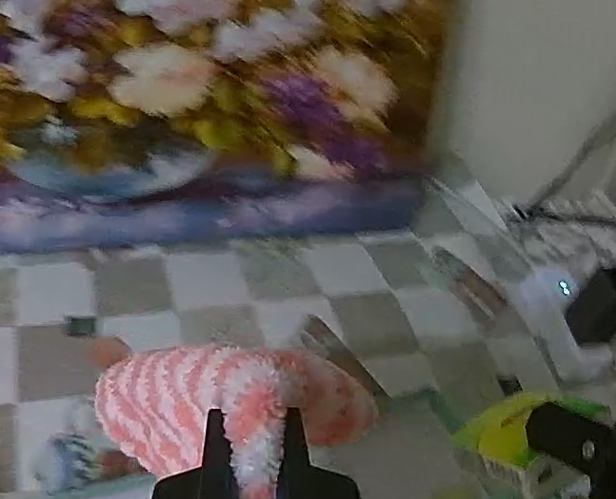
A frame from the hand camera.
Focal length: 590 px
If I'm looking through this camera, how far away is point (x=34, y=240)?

Somewhere near 45 centimeters.

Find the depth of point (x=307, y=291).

The depth is 48 centimeters.

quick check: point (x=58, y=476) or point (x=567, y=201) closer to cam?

Point (x=58, y=476) is nearer the lens.

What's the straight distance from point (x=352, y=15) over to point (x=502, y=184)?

Straight line: 35 centimeters.

